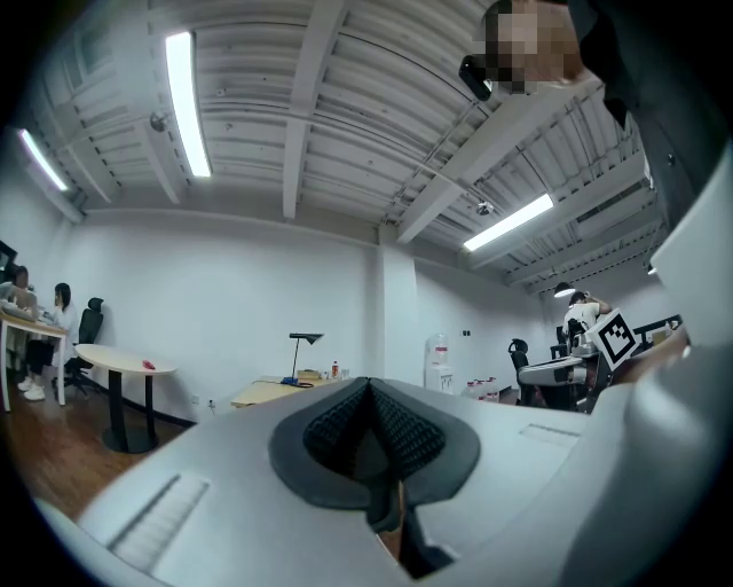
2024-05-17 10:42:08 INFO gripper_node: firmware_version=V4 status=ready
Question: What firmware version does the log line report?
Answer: V4

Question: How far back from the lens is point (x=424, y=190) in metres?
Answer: 2.02 m

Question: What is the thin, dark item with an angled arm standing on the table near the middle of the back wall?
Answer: A desk lamp

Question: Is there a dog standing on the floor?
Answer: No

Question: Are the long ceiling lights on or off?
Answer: On

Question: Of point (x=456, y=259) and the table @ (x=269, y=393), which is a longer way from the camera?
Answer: Point (x=456, y=259)

